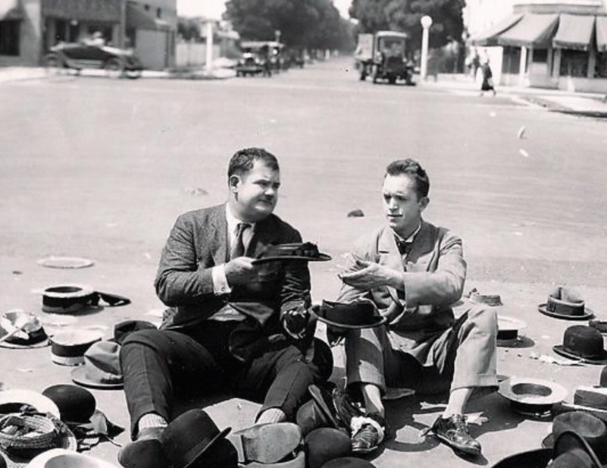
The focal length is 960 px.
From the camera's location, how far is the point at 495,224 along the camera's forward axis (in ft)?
35.6

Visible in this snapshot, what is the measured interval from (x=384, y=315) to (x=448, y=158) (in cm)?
1231

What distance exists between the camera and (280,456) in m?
3.93

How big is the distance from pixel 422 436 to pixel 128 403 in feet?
4.59

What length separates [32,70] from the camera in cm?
4830

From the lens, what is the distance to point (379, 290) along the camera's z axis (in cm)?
487

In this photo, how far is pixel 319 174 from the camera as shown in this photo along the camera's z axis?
14.3 meters

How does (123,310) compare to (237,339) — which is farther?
(123,310)

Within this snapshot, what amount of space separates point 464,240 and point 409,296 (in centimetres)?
519

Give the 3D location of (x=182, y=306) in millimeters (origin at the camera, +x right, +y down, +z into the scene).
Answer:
(-615, 365, 4830)

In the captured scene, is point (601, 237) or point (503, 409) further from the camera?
point (601, 237)

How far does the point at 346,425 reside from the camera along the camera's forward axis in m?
4.29

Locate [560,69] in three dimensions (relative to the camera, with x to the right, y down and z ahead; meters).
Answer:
(12.23, -7.83, 45.90)

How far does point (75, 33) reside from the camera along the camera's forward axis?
190 ft

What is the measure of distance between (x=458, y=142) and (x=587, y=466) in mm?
16474

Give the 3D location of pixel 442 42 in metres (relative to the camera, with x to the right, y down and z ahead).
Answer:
(11.06, -15.30, 76.77)

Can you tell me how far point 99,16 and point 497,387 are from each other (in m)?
56.0

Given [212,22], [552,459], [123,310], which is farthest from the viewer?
[212,22]

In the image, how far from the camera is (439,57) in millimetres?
73218

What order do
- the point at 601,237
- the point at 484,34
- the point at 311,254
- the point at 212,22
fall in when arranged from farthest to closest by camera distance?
the point at 212,22
the point at 484,34
the point at 601,237
the point at 311,254

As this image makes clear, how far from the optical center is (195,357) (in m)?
4.79

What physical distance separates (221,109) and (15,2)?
35053 mm

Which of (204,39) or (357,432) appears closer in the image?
(357,432)
